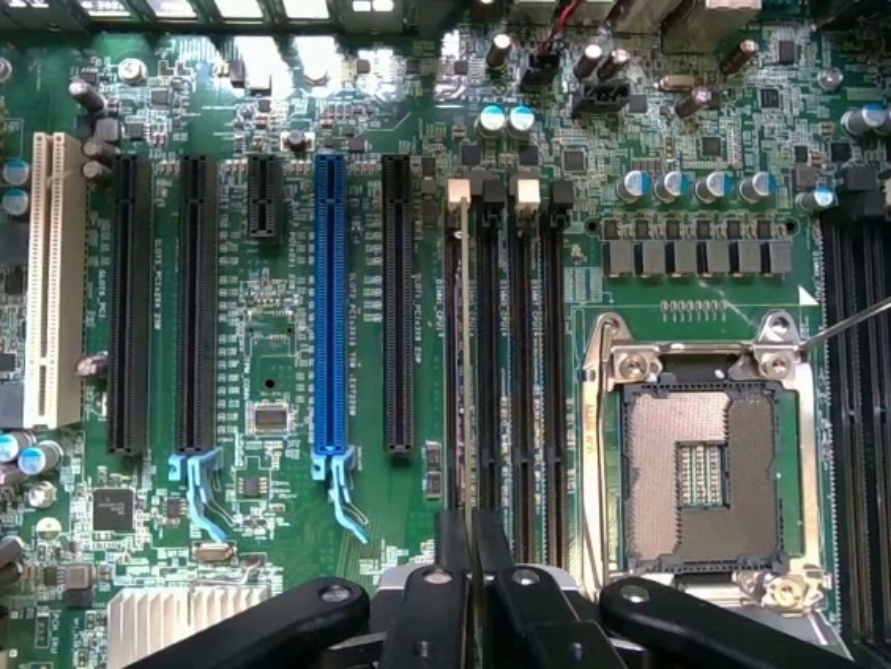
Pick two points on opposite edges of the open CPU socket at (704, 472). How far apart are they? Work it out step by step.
Real size ≈ 7.7 cm
Edge pixels: (582, 472), (817, 472)
Apparent size = 817 - 582 = 235 px
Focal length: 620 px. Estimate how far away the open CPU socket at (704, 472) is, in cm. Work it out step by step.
Depth = focal length * real size / apparent size = 620 * 7.7 / 235 = 20.3 cm
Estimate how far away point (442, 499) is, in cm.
19.4
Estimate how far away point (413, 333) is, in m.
0.196
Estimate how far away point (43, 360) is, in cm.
17.6
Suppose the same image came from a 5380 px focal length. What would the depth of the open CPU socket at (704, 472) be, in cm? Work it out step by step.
Depth = focal length * real size / apparent size = 5380 * 7.7 / 235 = 176.3 cm
